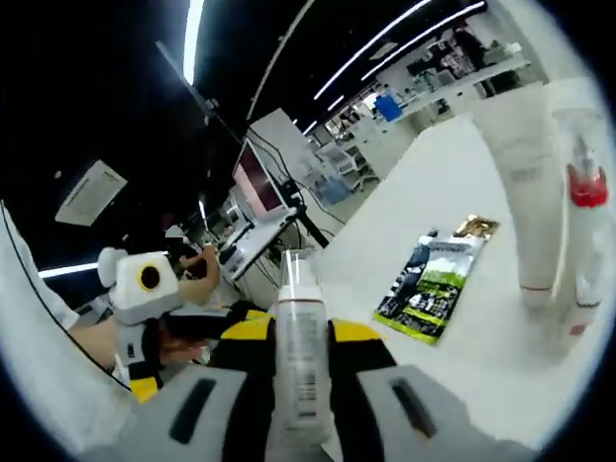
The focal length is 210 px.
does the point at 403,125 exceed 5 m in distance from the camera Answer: no
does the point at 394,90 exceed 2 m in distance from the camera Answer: yes
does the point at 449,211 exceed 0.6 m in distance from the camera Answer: no
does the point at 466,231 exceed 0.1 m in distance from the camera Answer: yes
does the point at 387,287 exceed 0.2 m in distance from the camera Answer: yes
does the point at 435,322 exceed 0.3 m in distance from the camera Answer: no
